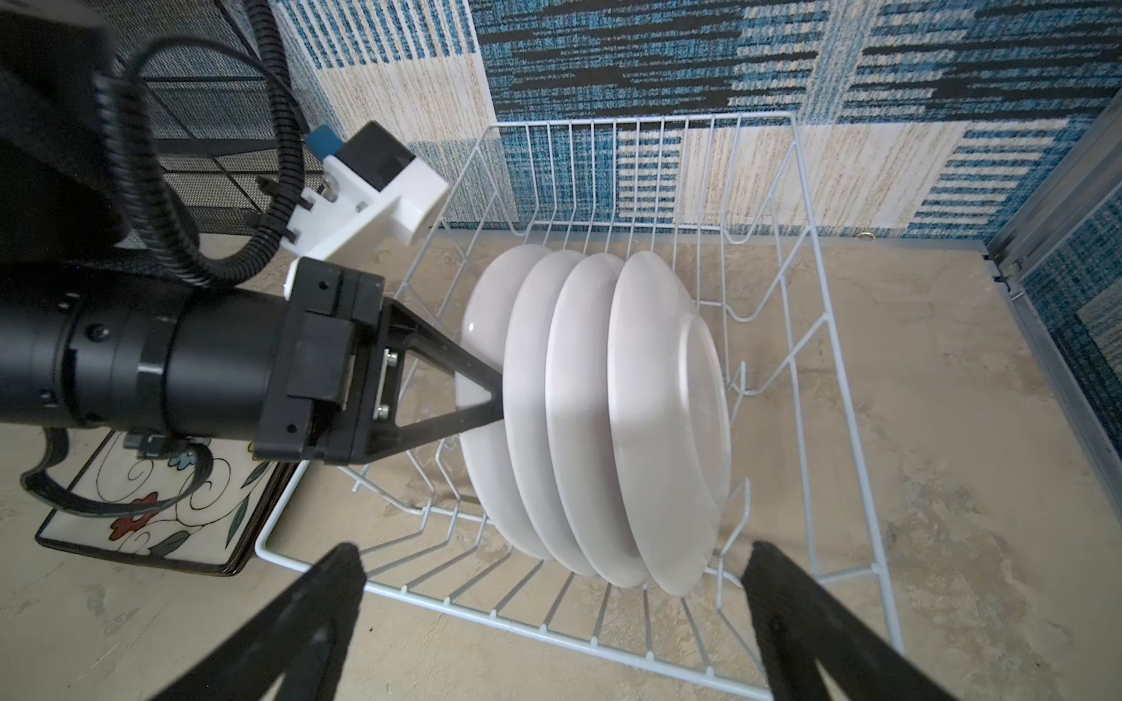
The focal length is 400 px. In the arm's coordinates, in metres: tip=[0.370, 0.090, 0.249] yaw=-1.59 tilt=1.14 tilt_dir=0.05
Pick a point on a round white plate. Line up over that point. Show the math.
Round white plate: pixel (582, 456)
Spot straight below the gripper: (608, 647)
Offset right in the picture ≈ 0.001 m
Offset up in the picture ≈ 0.061 m
Picture right, in the arm's axes = (cos(yaw), sin(yaw)) = (cos(-1.59), sin(-1.59)) = (-0.019, -1.000)
Picture up, in the arm's axes = (-sin(yaw), cos(yaw)) = (1.000, -0.019)
Move = offset right × picture right + offset up × picture up = 0.001 × (-0.019, -1.000) + 0.061 × (1.000, -0.019) = (0.061, -0.002) m
Goal = tip + move = (0.370, 0.090) + (0.061, -0.002) = (0.431, 0.088) m
Distance to move = √(0.061² + (-0.002)²) = 0.061 m
Lined up already (within 0.02 m)? 0.061 ≥ 0.02, so no
